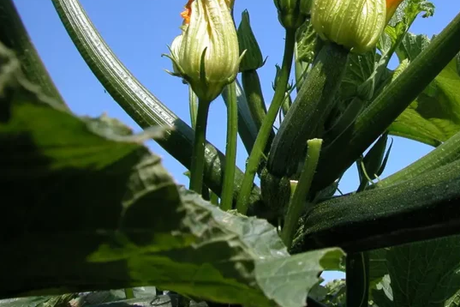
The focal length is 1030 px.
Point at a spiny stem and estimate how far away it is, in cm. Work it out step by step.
Location: (266, 123)
Endpoints: (239, 211), (294, 29)
Span in pixels = √((294 - 239)² + (211 - 29)²) = 190 px
Real span ≈ 13.5 cm
Depth = focal length × real span / span in pixels = 1030 × 13.5 / 190 = 73.2 cm
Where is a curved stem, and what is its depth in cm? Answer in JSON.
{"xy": [100, 51], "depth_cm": 76.0}
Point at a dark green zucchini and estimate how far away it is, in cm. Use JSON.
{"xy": [426, 206], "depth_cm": 65.8}
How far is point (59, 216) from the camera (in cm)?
48.7
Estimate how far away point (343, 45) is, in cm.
73.1
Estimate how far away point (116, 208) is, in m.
0.487
